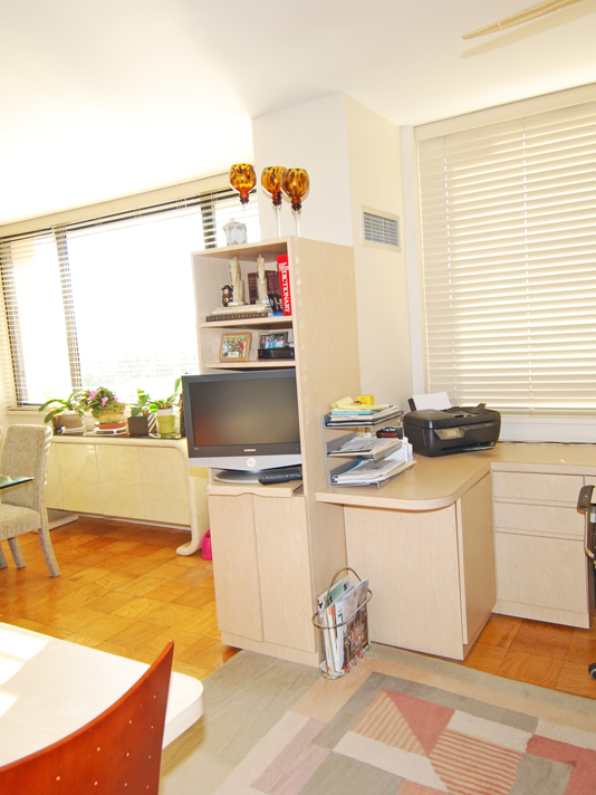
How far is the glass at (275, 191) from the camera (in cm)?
267.5
